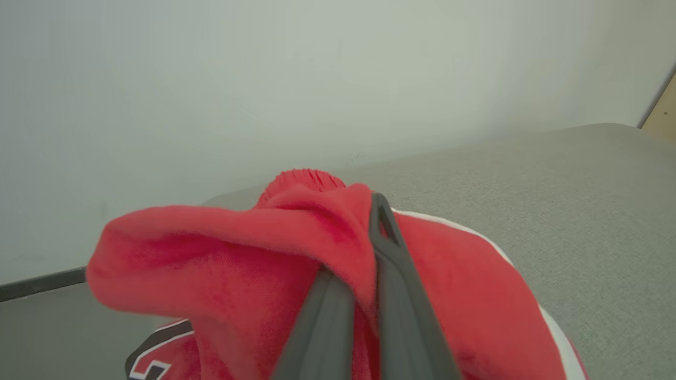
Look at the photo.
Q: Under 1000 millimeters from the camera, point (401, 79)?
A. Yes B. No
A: A
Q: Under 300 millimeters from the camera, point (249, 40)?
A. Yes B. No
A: B
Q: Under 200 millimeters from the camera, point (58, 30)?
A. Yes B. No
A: B
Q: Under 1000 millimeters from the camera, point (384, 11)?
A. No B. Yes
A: B
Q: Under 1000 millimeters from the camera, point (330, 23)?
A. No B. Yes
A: B
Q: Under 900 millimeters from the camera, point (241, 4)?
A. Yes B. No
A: A
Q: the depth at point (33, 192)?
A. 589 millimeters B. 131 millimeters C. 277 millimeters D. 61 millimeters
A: A
